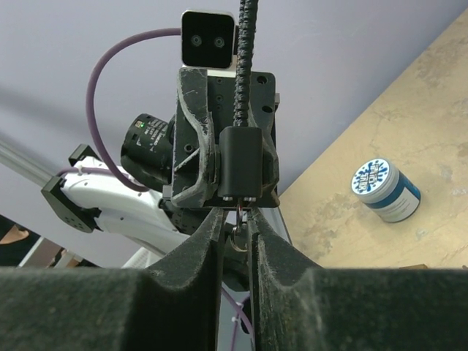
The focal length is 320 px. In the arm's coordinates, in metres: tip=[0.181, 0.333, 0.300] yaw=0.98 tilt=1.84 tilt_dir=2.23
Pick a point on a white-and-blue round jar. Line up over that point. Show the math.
White-and-blue round jar: pixel (384, 189)
Spot straight below the gripper: (235, 213)
Offset right in the image ≈ 0.035 m
Offset up in the image ≈ 0.227 m
Image right, in the arm's axes = (cos(yaw), sin(yaw)) = (cos(0.98), sin(0.98)) = (0.557, 0.830)
Image up, in the arm's axes = (-sin(yaw), cos(yaw)) = (-0.830, 0.557)
Move = offset right * image right + offset up * image up = 0.035 * (0.557, 0.830) + 0.227 * (-0.830, 0.557) = (-0.169, 0.155) m
Goal = tip + move = (0.181, 0.333) + (-0.169, 0.155) = (0.012, 0.488) m
Distance to move = sqrt((-0.169)^2 + 0.155^2) = 0.229 m
Lined up to begin with (within 0.02 m)? 0.229 >= 0.02, so no
